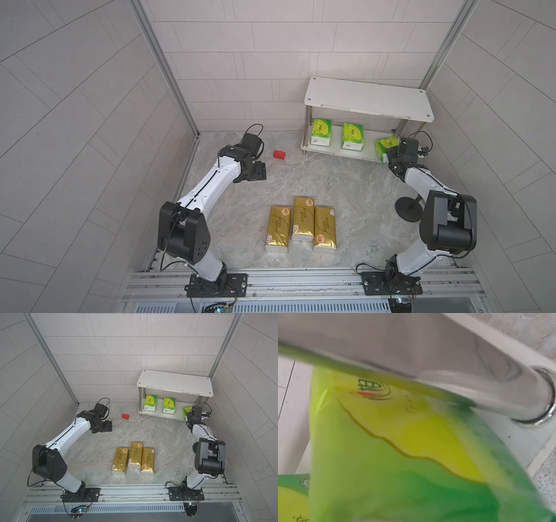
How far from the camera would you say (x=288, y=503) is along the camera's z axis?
9.85 inches

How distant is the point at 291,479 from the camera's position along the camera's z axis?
10.79 inches

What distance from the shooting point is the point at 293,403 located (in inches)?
14.51

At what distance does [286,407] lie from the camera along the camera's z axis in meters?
0.365

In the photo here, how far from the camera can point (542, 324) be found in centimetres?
22.3

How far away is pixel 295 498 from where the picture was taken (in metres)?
0.259
